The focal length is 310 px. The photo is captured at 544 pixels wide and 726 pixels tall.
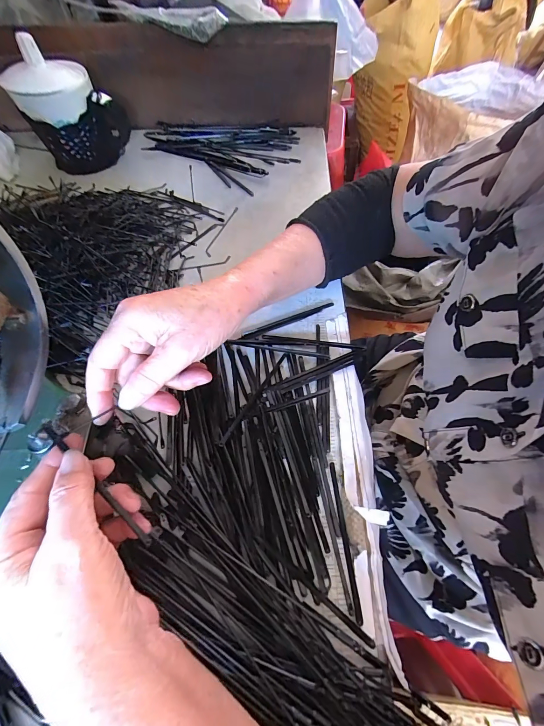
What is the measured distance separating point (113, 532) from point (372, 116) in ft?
5.797

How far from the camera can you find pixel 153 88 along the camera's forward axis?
1.422ft

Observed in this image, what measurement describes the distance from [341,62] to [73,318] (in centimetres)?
54.2

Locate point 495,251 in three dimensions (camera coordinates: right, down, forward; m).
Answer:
(0.157, -0.079, 0.208)

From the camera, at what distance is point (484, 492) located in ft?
0.670

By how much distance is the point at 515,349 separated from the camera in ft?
0.638

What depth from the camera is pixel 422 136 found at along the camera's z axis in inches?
35.92

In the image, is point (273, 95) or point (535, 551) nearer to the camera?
point (535, 551)

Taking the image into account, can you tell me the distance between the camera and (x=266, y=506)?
24.3 centimetres

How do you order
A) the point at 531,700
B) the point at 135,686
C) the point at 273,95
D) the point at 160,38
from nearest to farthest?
1. the point at 135,686
2. the point at 531,700
3. the point at 160,38
4. the point at 273,95

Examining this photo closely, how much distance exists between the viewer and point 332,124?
1.002 meters

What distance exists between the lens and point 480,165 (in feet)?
0.694

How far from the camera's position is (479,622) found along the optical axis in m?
0.284

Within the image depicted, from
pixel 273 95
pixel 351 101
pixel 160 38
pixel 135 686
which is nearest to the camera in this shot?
pixel 135 686

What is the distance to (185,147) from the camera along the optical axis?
0.439m

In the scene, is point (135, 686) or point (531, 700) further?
point (531, 700)

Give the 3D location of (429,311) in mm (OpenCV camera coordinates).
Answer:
(314, -106, 605)

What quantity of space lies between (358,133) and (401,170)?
156.1 cm

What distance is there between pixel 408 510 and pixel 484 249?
255mm

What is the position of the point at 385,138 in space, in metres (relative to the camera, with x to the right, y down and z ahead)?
(0.537, -1.063, 1.393)

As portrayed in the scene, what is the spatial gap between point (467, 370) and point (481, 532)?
0.348 ft

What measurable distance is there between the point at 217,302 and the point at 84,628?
17.4cm

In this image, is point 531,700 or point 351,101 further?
point 351,101
